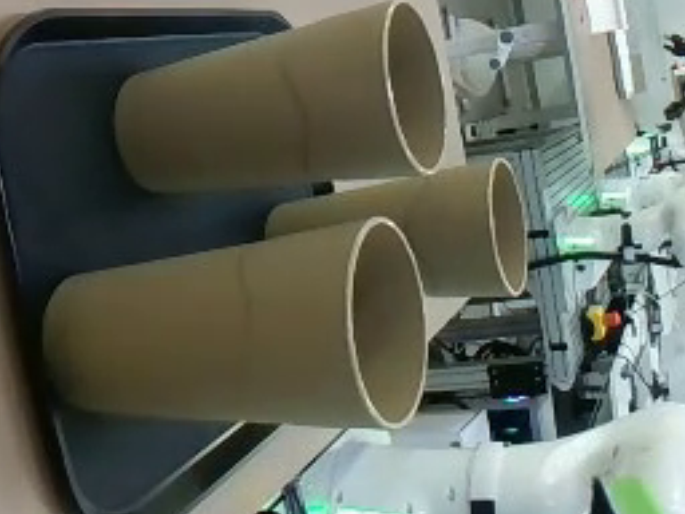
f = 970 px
Does the cup have a width above 4 cm? (yes/no)
yes
In terms of the image's left and right, which way does the black tray at 70,207 go to reach the cup?
right
Is the cup located up or down from the black tray at 70,207, as seen in the picture?
down
